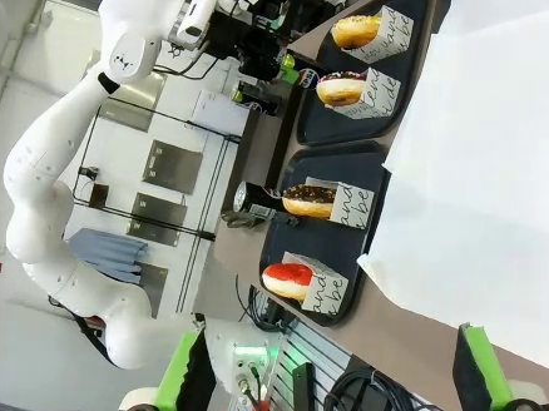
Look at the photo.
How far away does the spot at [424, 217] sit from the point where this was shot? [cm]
Approximately 45.8 cm.
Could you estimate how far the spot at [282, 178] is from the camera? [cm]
Approximately 90.7 cm.
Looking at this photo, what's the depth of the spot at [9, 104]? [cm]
Approximately 385.5 cm.
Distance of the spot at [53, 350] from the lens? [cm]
Approximately 402.1 cm.
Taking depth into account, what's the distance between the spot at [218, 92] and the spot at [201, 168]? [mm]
Approximately 803 mm.
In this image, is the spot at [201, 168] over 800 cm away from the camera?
No.
